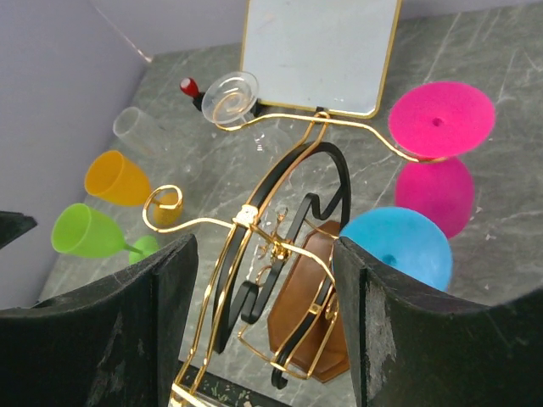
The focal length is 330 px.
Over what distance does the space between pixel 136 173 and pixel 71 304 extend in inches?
21.34

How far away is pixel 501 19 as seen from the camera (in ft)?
1.856

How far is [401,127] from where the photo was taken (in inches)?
10.51

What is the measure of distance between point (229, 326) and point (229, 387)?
307mm

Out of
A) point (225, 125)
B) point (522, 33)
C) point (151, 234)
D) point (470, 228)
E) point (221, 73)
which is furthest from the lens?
point (221, 73)

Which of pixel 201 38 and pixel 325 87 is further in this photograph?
pixel 201 38

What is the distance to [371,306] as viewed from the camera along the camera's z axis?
94mm

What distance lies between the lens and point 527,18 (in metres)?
0.547

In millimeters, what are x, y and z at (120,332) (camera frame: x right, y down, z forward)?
(-36, 30, 76)

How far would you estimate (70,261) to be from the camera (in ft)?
2.437

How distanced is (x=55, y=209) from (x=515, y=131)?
36.89 inches

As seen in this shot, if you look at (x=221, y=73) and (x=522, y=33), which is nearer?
(x=522, y=33)

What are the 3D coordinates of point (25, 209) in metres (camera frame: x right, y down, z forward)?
(-0.558, 0.017, 0.730)

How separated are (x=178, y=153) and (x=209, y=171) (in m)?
0.111

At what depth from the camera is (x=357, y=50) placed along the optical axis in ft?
1.814

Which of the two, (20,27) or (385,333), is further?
(20,27)

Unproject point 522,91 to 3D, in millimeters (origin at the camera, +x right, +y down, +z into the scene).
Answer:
(373, -166, 503)

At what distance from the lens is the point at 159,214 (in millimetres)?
687

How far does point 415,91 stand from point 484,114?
57 mm

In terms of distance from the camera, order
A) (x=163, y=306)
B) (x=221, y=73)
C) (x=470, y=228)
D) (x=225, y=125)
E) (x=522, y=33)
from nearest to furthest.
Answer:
(x=163, y=306) < (x=225, y=125) < (x=470, y=228) < (x=522, y=33) < (x=221, y=73)

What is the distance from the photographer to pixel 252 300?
293mm

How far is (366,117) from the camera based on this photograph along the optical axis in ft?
1.845

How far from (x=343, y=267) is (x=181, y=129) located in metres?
0.719
